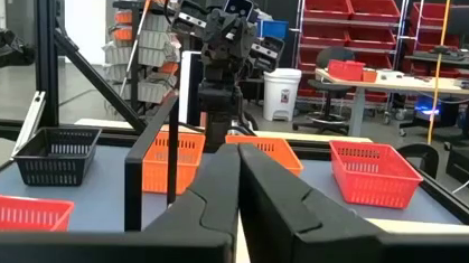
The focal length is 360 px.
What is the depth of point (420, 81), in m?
2.576
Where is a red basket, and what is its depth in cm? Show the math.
Position in the image: (374, 9)
Edges: (353, 10), (397, 10)
Span in the image = 397 - 353 = 44 px
Real span ~ 51.3 cm
Distance = focal length * real span / span in the image = 360 * 51.3 / 44 = 419.7 cm
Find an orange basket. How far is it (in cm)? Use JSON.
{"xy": [195, 142], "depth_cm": 67.5}
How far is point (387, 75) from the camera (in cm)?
265.2
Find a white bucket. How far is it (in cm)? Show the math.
Position in the image: (282, 80)
Edges: (281, 118), (282, 69)
Span in the image = sqrt((282 - 281)**2 + (118 - 69)**2) = 49 px
Real span ~ 58.0 cm
Distance = focal length * real span / span in the image = 360 * 58.0 / 49 = 426.1 cm
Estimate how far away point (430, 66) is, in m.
3.702
